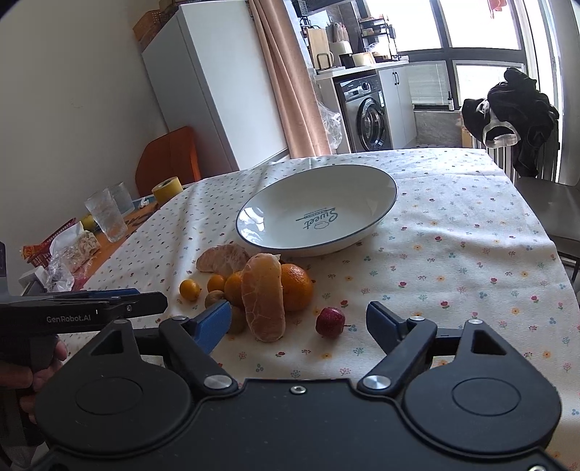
Holding the camera still, in which sideways direction must the yellow tape roll be moved to be centred in the image? Format: JSON
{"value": "right"}
Tell me whether the flowered cloth at (460, 249) is left or right of the yellow tape roll in the image. Format: JSON
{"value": "right"}
in this photo, which way does the small round orange fruit at (297, 285) have to slide to end up at the yellow tape roll: right or left? Format: JSON
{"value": "left"}
In camera depth, does carrying the small red fruit at (331, 319) to the white plate at (317, 211) take it farther from the lens or closer to the lens? Format: JSON
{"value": "farther"}
Is the yellow tape roll supposed to come closer to the camera or go farther from the camera to get to the flowered cloth at (460, 249)? Format: JSON
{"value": "closer"}
Is the small round orange fruit at (297, 285) under 0.01 m across? Format: JSON
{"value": false}
For the small red fruit at (331, 319) to reach the location of the small round orange fruit at (297, 285), what distances along the camera's left/right, up/down and forward/back are needed? Answer in m. Roughly is fine. Count right and down and forward as positive. Format: JSON
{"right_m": -0.03, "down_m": -0.02, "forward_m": 0.03}
To end up at the yellow tape roll, should the white plate at (317, 211) be nudged left or right? Format: JSON
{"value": "left"}
